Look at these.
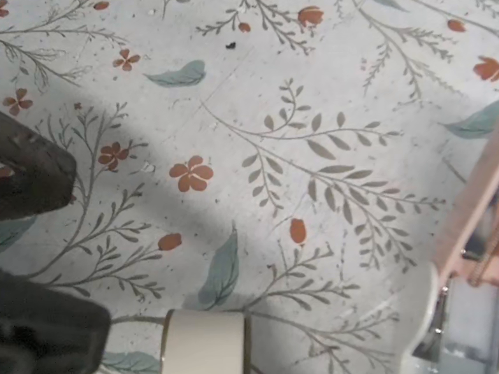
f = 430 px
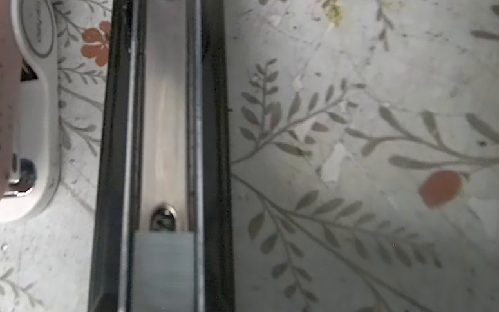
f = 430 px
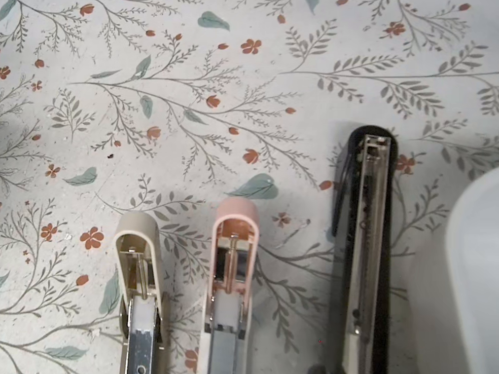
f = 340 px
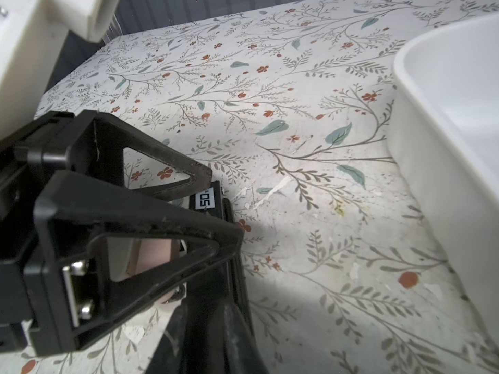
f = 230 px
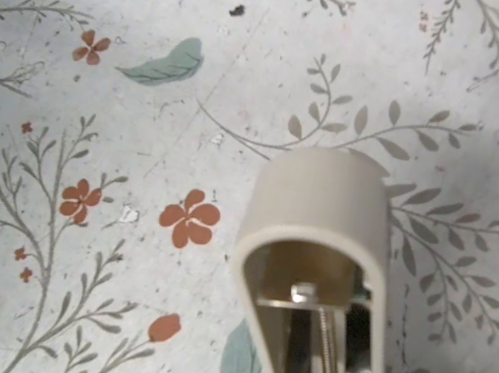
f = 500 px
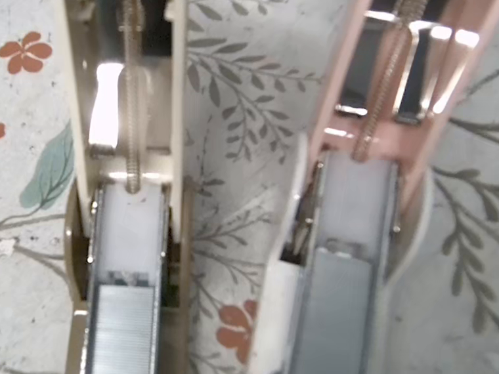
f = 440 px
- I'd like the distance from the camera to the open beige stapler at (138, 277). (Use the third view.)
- 18.1 cm
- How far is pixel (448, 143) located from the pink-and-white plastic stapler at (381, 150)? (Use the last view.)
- 3.9 cm
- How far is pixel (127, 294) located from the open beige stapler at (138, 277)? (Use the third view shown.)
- 1.1 cm
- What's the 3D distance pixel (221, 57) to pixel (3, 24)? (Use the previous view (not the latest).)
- 8.1 cm
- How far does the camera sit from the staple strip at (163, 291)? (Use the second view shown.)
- 8.6 cm
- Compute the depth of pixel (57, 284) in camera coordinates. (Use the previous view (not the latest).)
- 15.3 cm
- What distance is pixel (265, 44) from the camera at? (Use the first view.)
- 21.0 cm
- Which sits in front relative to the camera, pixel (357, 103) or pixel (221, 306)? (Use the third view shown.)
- pixel (221, 306)
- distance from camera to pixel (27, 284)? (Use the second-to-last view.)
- 15.6 cm
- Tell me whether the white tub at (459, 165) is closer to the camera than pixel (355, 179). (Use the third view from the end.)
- yes
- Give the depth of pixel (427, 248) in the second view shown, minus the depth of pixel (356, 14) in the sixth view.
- 3.8 cm
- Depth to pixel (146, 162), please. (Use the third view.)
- 25.6 cm
